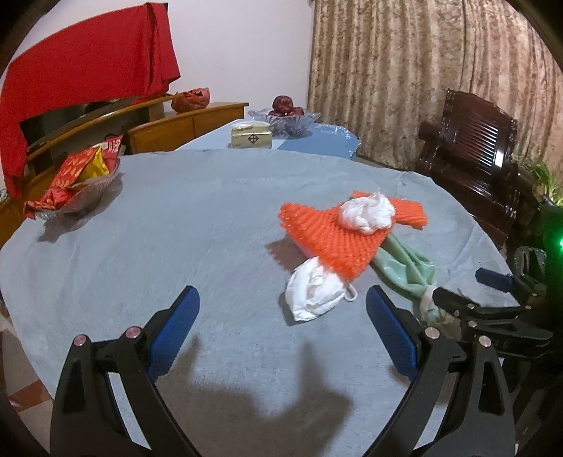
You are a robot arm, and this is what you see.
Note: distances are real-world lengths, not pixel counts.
Between the spot at [442, 158] and the spot at [345, 271], what's the distance? -> About 1.82 m apart.
what is distance of the spot at [273, 82] to the camera -> Estimated at 1.82 m.
How far is the spot at [421, 265] from where the picture was taken? -> The spot at [421, 265] sits about 0.22 m away.
Which is nearer in depth, the spot at [371, 134] or the spot at [274, 371]? -> The spot at [274, 371] is closer to the camera.
farther from camera: the spot at [214, 77] or the spot at [345, 271]? -> The spot at [214, 77] is deeper.
How far does the camera sit from the spot at [442, 158]? -> Depth: 1.35 m.
